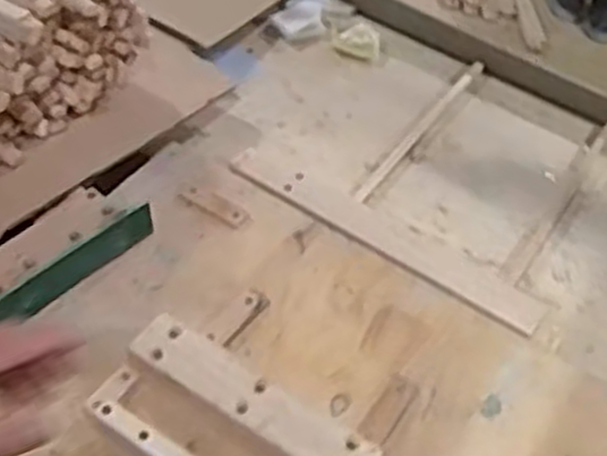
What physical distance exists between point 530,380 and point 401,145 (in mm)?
372

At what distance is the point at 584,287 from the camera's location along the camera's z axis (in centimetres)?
101.5

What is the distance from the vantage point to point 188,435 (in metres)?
0.80

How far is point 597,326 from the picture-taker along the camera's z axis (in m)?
0.98

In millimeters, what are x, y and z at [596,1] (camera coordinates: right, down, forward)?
(828, -640, 2482)

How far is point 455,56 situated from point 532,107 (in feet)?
0.44

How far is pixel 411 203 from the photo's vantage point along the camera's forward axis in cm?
107.5

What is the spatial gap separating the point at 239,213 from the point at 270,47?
351 mm

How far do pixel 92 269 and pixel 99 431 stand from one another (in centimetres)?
18.2

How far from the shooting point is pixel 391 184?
109.0cm

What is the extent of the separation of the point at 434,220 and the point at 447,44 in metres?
0.33

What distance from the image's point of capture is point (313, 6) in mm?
1289

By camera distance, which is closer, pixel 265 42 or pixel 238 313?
pixel 238 313

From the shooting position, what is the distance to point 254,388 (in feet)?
2.64

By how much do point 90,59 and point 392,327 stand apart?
454mm

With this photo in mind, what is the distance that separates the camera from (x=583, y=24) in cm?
245.9

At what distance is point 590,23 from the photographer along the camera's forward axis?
8.009ft

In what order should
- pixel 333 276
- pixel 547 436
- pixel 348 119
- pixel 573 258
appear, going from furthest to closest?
pixel 348 119 → pixel 573 258 → pixel 333 276 → pixel 547 436

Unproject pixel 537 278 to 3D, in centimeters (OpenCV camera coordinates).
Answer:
(27.1, 5.8, 101.4)

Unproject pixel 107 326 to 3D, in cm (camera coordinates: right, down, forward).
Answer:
(-19.9, 9.9, 87.2)

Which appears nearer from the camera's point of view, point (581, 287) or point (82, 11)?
point (82, 11)

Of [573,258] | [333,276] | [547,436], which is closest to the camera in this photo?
[547,436]

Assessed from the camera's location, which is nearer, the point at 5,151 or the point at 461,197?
the point at 5,151
